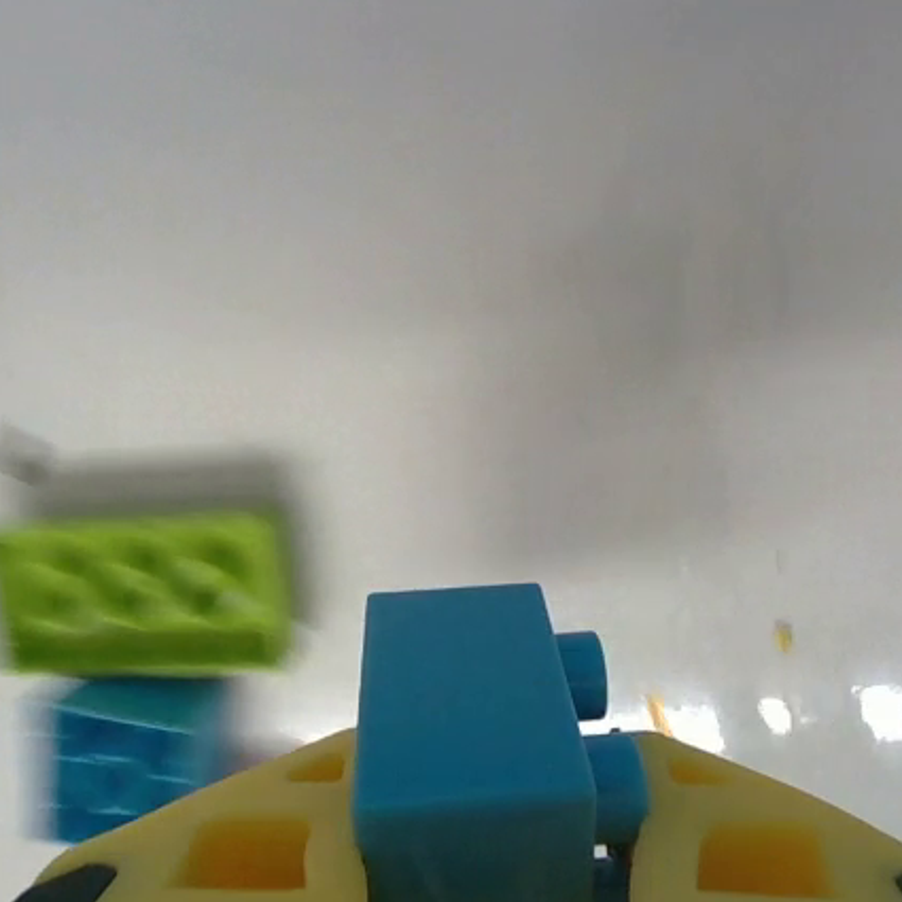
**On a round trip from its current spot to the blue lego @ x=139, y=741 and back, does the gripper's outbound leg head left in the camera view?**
yes

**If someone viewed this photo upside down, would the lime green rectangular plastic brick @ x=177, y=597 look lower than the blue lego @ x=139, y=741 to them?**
yes

